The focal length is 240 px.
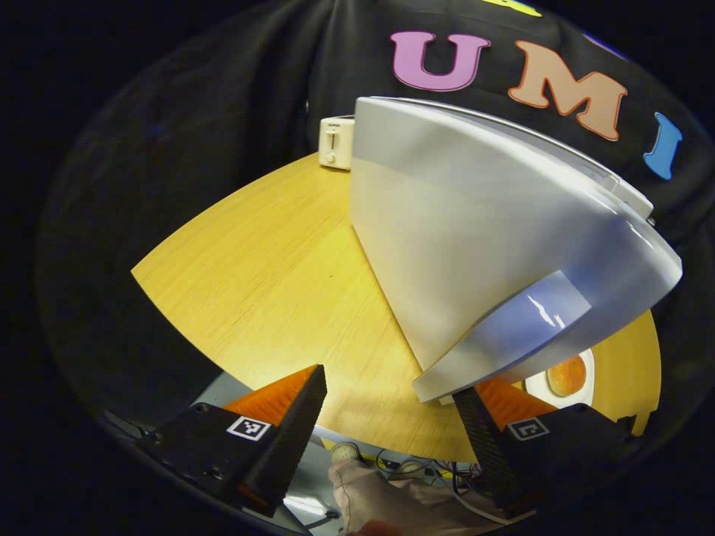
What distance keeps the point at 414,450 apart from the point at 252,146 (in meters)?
0.918

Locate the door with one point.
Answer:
(509, 327)

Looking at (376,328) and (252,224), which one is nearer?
(376,328)

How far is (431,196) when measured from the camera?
0.480 feet

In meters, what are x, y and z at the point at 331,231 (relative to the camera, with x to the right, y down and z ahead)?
(-0.048, -0.074, 0.417)

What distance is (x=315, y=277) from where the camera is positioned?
13.39 inches

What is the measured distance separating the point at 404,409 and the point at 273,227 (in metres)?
0.386

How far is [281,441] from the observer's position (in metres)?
0.064

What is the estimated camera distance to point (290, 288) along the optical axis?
323 mm

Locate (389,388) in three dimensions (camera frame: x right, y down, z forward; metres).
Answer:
(0.032, 0.151, 0.232)

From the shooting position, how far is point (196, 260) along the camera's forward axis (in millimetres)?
345

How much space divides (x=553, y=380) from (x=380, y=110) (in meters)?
0.416

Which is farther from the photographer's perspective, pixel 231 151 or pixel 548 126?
pixel 231 151

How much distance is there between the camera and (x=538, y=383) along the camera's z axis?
209mm

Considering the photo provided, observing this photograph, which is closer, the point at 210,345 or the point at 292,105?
the point at 210,345

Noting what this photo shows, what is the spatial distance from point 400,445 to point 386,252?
0.241 metres

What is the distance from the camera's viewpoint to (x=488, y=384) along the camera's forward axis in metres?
0.104

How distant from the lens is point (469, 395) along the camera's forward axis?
9.8 cm
